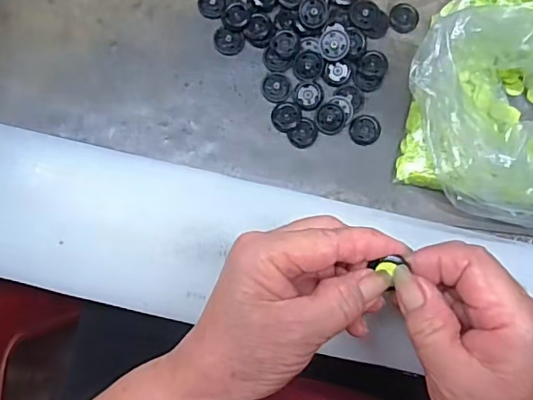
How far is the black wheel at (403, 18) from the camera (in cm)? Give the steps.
Edges: (403, 3), (403, 33)
Physical size ≈ 2.1 cm
Apparent size = 33 − 3 = 30 px
Focal length ≈ 510 px
Depth = focal length × physical size / apparent size = 510 × 2.1 / 30 = 35.7 cm
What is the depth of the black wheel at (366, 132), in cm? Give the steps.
Edges: (348, 129), (381, 129)
Physical size ≈ 2.2 cm
Apparent size = 381 − 348 = 33 px
Depth = focal length × physical size / apparent size = 510 × 2.2 / 33 = 34.0 cm
